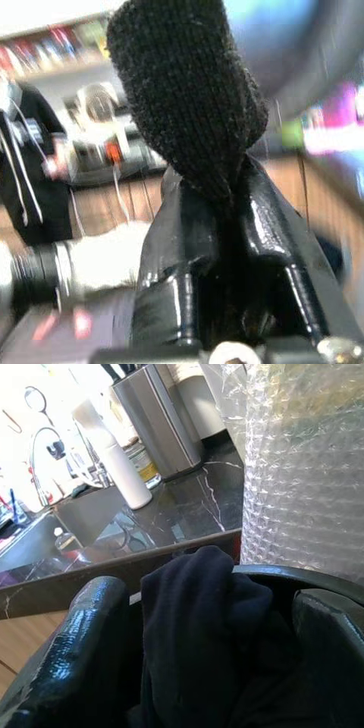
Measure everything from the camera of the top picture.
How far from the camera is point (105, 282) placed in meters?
0.305

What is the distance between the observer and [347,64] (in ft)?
0.892

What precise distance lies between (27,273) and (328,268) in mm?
290

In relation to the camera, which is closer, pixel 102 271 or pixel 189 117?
pixel 189 117

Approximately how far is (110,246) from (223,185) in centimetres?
27.4

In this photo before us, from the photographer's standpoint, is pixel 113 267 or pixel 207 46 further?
pixel 113 267

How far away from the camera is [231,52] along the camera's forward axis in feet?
0.191

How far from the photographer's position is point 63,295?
0.971 feet

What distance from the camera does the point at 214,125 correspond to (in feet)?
0.192

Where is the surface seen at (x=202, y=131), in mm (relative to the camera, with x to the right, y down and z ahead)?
(4, -10, 58)

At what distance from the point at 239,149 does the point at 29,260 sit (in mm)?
290

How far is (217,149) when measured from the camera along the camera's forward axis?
60 millimetres

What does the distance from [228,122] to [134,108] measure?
0.062 feet

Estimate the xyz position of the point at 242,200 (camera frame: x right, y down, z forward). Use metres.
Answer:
(0.013, 0.004, 0.063)

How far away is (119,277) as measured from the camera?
30.5 cm

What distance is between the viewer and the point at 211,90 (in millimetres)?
57

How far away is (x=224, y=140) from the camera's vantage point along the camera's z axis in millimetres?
60

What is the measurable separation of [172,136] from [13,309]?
29.8 cm

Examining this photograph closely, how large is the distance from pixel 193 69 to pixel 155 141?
0.61 inches

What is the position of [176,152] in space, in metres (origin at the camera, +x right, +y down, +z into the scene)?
(-0.001, -0.006, 0.061)

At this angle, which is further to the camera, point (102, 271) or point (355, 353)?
point (102, 271)
